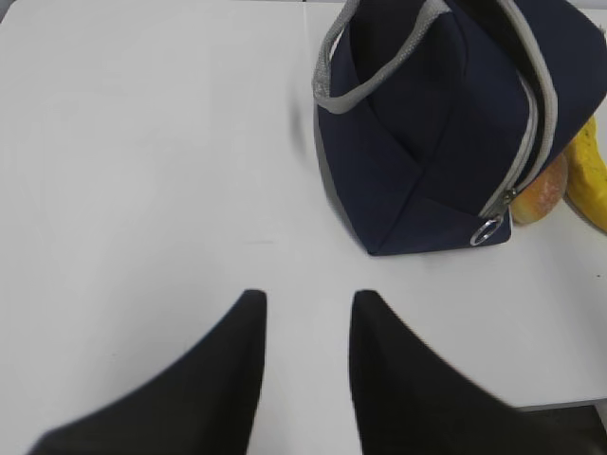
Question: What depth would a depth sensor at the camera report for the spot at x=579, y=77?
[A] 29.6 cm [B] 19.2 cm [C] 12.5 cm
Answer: [A]

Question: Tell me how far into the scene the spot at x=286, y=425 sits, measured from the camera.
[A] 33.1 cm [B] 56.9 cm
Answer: [A]

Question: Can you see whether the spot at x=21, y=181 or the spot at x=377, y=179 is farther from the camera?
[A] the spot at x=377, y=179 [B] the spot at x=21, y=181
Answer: [B]

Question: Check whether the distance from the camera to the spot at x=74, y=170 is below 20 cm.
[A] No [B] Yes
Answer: [A]

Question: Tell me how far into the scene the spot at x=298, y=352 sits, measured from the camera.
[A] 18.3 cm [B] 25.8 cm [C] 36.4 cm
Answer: [C]

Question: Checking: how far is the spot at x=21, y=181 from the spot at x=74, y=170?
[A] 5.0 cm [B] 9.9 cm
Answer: [A]

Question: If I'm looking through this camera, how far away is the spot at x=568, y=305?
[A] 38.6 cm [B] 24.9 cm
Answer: [A]

